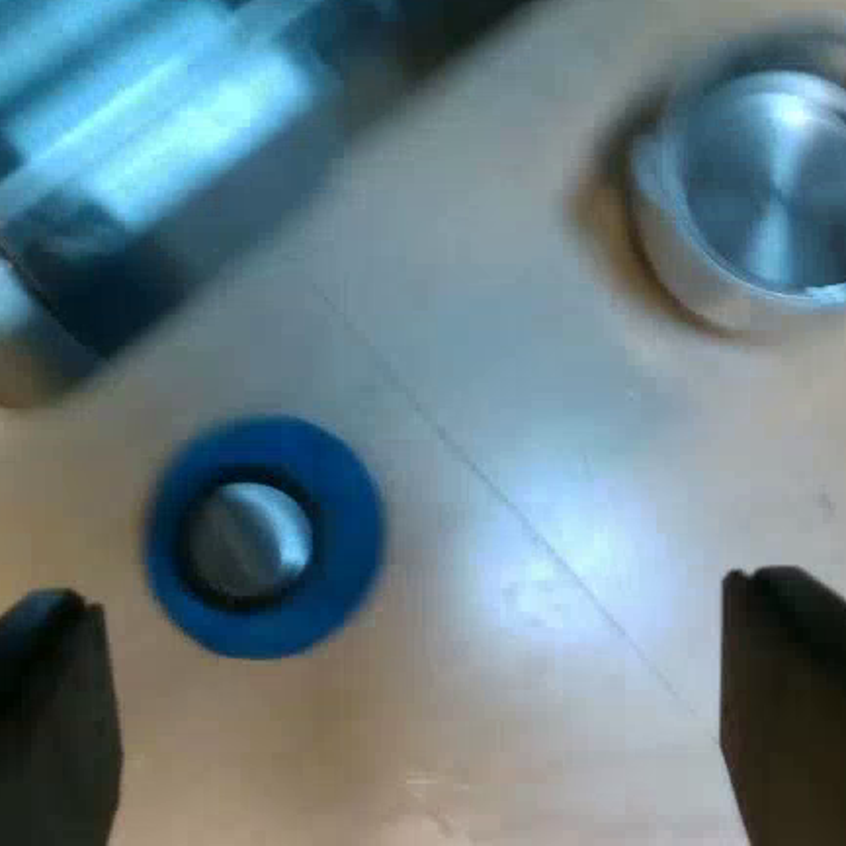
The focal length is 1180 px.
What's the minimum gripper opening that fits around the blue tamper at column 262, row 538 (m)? 0.050 m
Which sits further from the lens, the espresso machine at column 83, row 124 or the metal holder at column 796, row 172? the metal holder
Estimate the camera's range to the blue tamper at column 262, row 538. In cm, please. 25.2 cm
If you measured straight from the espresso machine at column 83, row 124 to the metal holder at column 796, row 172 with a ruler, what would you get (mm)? 146 mm
